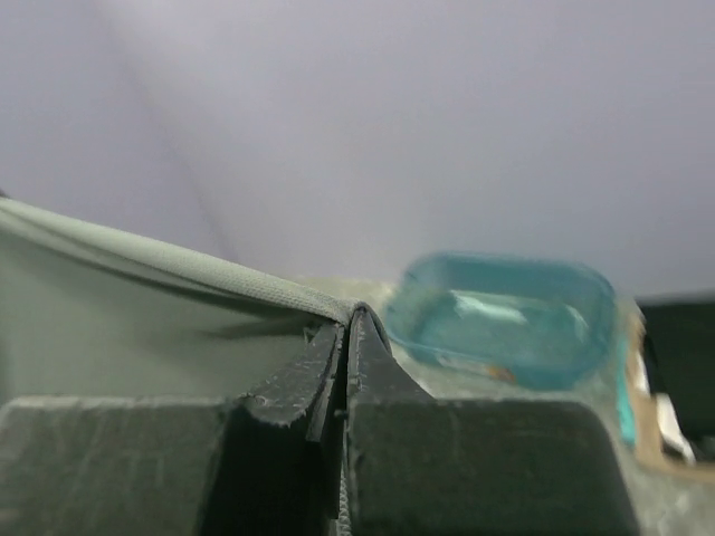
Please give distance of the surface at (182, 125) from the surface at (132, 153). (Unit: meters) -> They're about 0.121 m apart.
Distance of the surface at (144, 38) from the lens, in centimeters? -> Close to 84.4 cm.
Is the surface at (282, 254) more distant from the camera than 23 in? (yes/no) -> yes
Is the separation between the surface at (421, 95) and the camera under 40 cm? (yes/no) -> no
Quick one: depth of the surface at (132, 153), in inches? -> I'd estimate 36.6 in.
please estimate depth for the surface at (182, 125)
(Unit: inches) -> Looks like 37.8 in.
